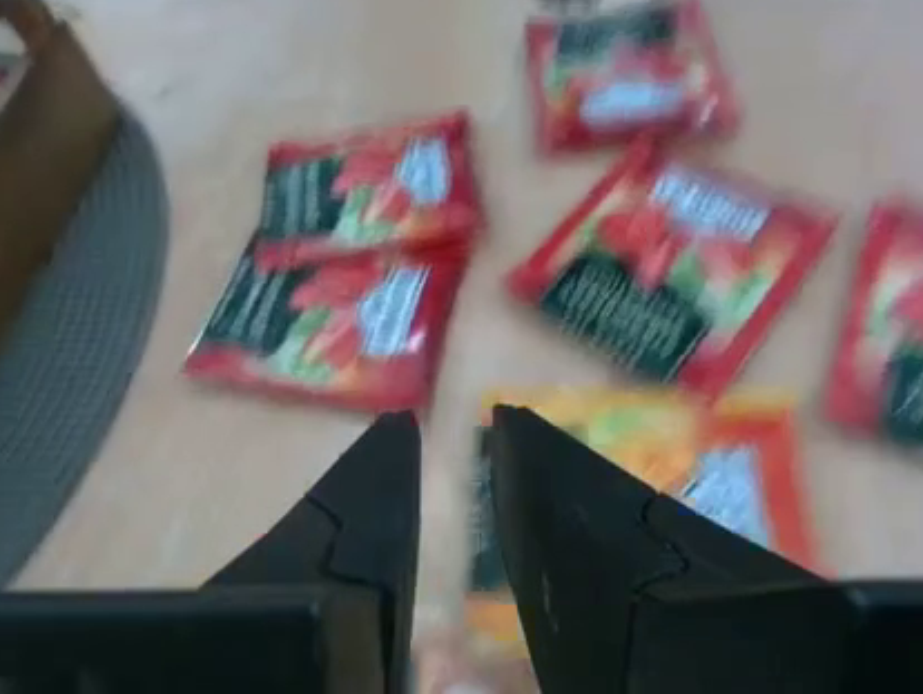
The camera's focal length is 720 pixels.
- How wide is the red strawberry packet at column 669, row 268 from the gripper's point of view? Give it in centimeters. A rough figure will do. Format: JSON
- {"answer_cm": 6}
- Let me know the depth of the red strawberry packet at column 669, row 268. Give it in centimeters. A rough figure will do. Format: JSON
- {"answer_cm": 20}
